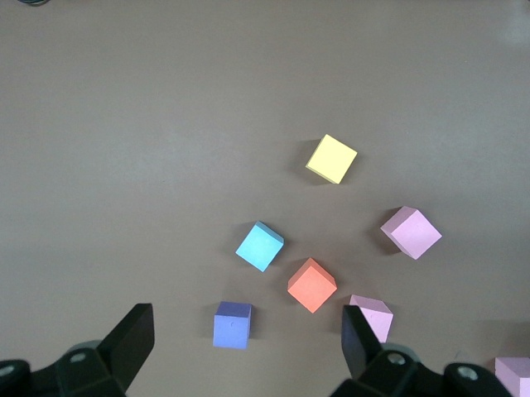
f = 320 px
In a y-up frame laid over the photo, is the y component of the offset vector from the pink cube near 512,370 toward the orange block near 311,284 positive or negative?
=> Positive
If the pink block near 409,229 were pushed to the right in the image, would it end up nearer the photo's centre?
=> No
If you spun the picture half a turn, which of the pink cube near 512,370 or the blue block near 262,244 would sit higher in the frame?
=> The pink cube
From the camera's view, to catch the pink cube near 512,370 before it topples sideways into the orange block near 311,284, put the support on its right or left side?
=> Left
